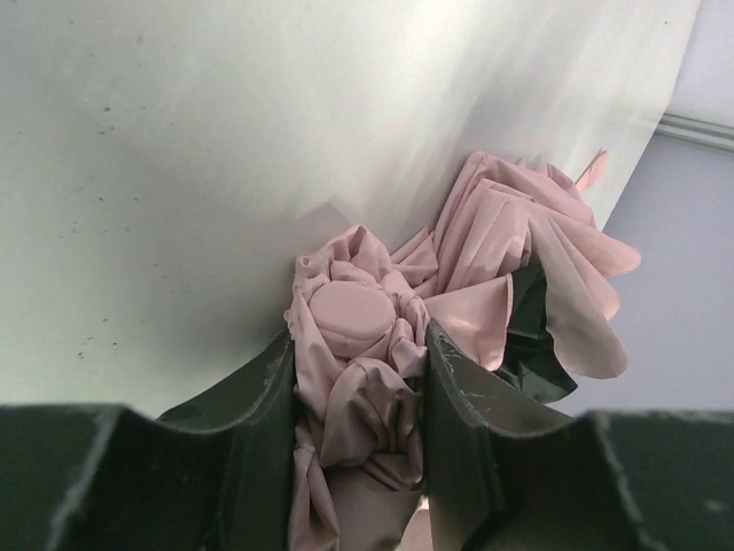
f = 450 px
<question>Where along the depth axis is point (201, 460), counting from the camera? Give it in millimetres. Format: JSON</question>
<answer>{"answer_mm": 49}</answer>
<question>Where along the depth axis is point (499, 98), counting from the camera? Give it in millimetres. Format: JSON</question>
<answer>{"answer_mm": 209}</answer>
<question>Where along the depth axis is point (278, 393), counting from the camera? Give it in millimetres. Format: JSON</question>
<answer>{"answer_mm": 90}</answer>
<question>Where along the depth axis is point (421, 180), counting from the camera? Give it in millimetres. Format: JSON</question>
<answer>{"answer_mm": 183}</answer>
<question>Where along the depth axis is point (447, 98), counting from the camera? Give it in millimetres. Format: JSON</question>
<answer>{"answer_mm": 173}</answer>
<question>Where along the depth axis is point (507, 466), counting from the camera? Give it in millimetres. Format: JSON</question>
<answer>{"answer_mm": 52}</answer>
